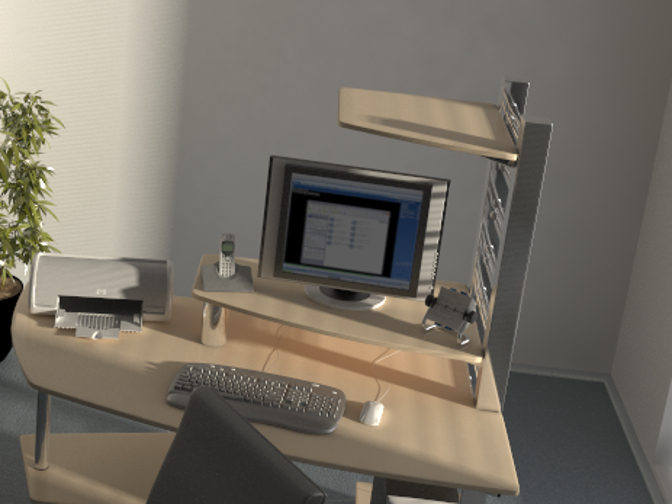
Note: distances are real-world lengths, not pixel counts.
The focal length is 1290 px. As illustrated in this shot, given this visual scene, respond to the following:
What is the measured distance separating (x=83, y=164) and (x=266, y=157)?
77 cm

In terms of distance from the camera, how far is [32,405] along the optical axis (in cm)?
483

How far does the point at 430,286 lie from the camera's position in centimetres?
378

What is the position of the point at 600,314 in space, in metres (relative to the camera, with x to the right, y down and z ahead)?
(1.12, 0.26, 5.57)

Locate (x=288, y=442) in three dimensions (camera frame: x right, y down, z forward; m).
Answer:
(-0.12, 0.49, 3.33)

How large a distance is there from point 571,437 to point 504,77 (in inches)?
73.1

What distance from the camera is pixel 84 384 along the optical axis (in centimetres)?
349

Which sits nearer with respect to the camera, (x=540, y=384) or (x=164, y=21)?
(x=164, y=21)

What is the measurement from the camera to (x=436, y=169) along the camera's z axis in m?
5.35

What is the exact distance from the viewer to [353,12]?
513cm

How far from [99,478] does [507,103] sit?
1.66m

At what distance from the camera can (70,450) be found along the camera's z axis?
402 cm

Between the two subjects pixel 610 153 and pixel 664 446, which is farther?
pixel 610 153

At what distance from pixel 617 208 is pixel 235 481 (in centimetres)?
311

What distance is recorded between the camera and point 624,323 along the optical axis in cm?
553

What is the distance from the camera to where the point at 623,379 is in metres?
5.45

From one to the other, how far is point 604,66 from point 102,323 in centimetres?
242

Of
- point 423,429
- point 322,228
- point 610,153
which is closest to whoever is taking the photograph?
point 423,429

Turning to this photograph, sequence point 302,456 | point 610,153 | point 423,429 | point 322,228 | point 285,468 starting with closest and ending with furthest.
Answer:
point 285,468 < point 302,456 < point 423,429 < point 322,228 < point 610,153

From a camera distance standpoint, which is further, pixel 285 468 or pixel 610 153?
pixel 610 153

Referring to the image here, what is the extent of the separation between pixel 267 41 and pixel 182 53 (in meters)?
0.35

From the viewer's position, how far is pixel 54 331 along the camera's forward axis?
3.77 m

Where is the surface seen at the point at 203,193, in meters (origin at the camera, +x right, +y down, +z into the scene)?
(-0.56, -0.25, 5.40)
